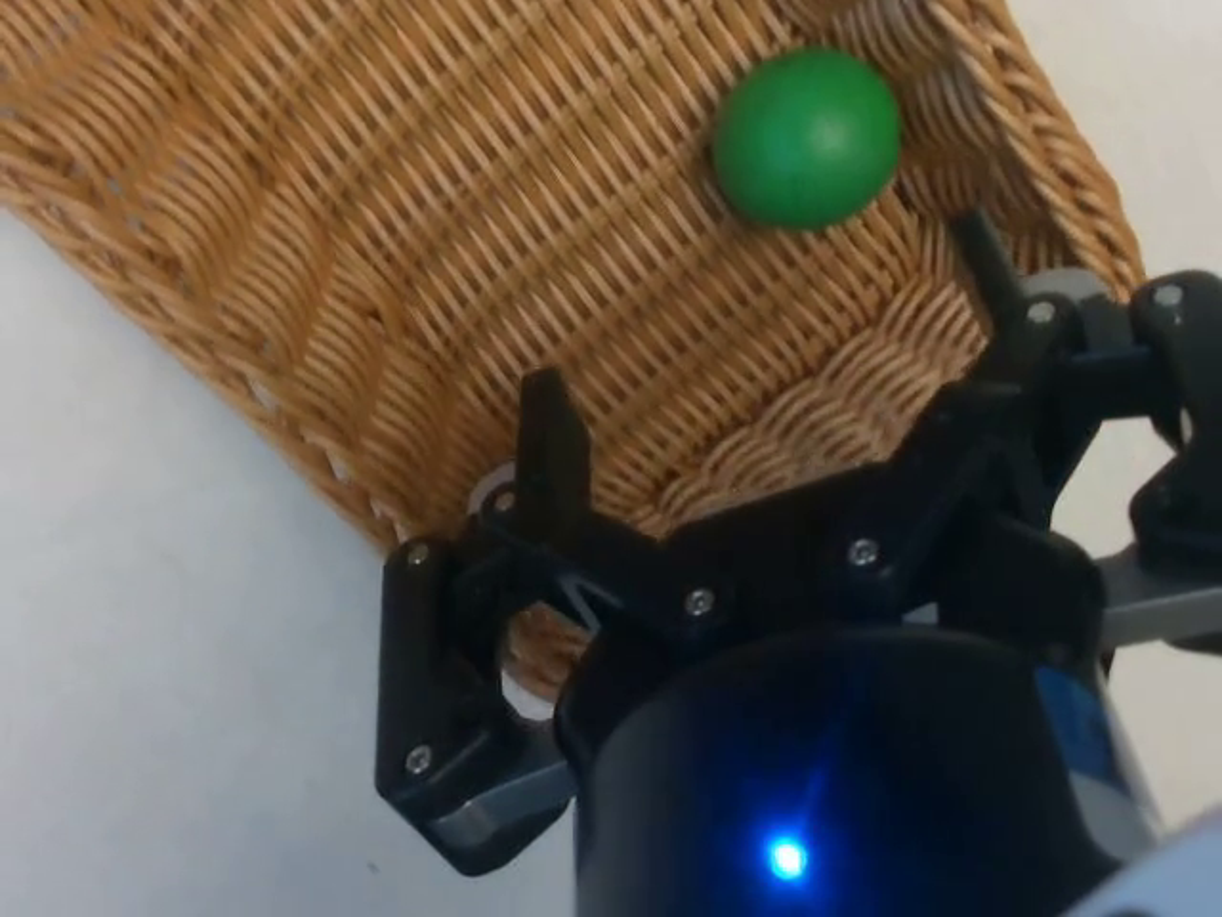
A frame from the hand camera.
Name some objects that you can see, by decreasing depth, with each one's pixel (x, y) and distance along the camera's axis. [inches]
brown wicker basket: [361, 224], 12.0 in
green ball: [808, 138], 11.1 in

